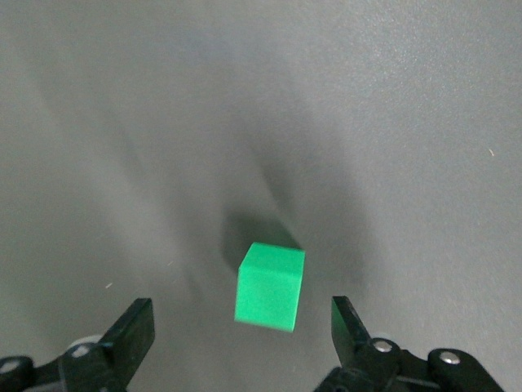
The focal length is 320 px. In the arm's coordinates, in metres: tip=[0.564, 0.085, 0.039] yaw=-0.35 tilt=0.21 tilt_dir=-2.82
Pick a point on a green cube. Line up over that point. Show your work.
Green cube: at (271, 269)
Spot straight below the gripper: (250, 302)
Gap right in the picture ≈ 0.012 m
Gap up in the picture ≈ 0.020 m
Picture right, in the arm's axes = (cos(yaw), sin(yaw)) = (cos(-0.35), sin(-0.35)) = (0.939, -0.343)
Picture up, in the arm's axes = (-sin(yaw), cos(yaw)) = (0.343, 0.939)
Move = gap right * picture right + gap up * picture up = 0.012 * (0.939, -0.343) + 0.020 * (0.343, 0.939) = (0.018, 0.015) m
Target = tip + move = (0.564, 0.085) + (0.018, 0.015) = (0.582, 0.100) m
Distance to move = sqrt(0.018^2 + 0.015^2) = 0.023 m
Lined up already (within 0.02 m)? 0.023 >= 0.02, so no
